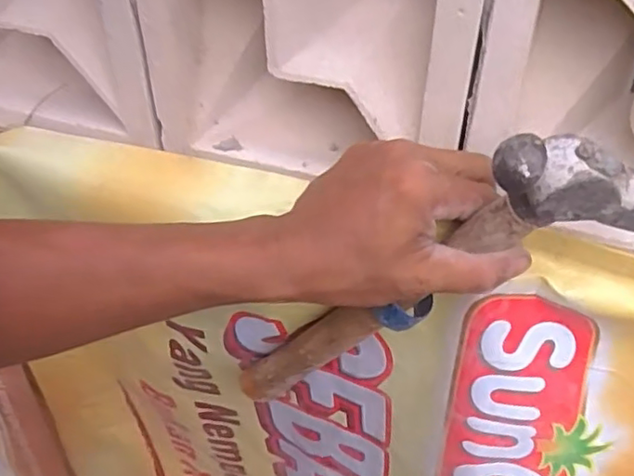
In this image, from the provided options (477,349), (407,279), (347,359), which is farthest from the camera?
(347,359)

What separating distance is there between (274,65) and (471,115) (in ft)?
0.382

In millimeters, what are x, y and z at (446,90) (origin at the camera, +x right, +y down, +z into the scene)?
(69, -79, 330)

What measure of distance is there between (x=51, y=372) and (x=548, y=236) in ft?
1.583

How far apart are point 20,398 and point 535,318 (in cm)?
52.6

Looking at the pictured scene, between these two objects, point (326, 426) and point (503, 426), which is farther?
point (326, 426)

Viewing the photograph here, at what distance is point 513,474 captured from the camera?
42.8cm

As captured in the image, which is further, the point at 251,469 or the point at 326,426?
the point at 251,469

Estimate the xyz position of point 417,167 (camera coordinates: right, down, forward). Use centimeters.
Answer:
(4.9, -3.5, 30.3)

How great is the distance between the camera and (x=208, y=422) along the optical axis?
24.02 inches

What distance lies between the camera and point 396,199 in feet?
0.989

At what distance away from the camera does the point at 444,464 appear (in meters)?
0.455

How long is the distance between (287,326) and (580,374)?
0.198 metres

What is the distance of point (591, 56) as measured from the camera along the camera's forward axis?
0.334m

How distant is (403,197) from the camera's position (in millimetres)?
301

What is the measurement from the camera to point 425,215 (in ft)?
1.002

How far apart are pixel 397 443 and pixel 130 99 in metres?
0.329

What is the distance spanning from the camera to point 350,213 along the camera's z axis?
314 mm

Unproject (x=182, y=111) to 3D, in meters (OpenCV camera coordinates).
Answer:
(-0.088, -0.083, 0.409)

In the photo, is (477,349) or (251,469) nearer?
(477,349)

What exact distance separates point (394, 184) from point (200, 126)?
0.168 metres

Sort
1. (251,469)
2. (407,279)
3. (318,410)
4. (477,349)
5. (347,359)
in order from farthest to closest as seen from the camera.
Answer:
(251,469)
(318,410)
(347,359)
(477,349)
(407,279)

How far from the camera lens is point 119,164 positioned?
16.55 inches
